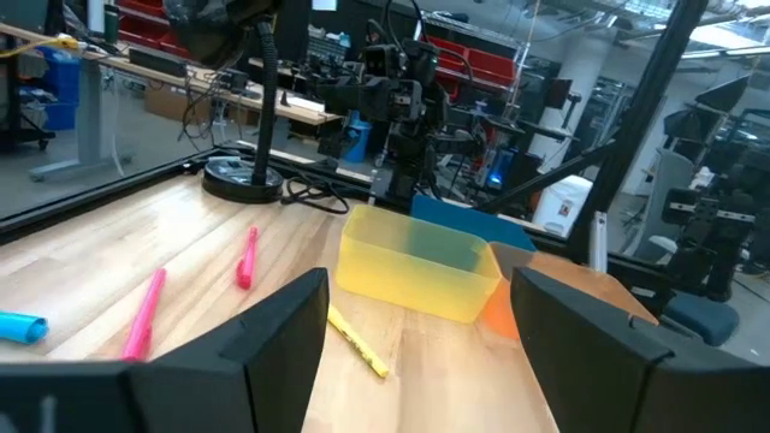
Ignoring left-right and up-down, how far ahead of the fingers along the approach axis is the blue marker at (x=22, y=328)? Reply in plain English. Counting only the direction the gripper points, the blue marker at (x=22, y=328) is ahead of the jaw tips by 12.9 centimetres.
Distance and direction, both horizontal and vertical, from the gripper's aim to the yellow marker at (x=338, y=322)? Reply in plain English. Lining up the fingers on the yellow marker at (x=338, y=322) means moving them 5.9 centimetres to the left and 16.8 centimetres down.
How far apart are the fingertips and the pink marker at (x=137, y=344)? Reply in plain English. The pink marker at (x=137, y=344) lies roughly 27.6 centimetres from the fingertips.
As viewed from the wrist camera, by how much is the blue marker at (x=22, y=328) above or below the gripper's line? Reply in plain English. The TCP, moving up or down in the tool frame to center on the blue marker at (x=22, y=328), needs to go 10.7 centimetres down.
Teleop check — nudging the hand 10 centimetres forward, would it still be short of the yellow marker at (x=338, y=322)? Return a boolean. True
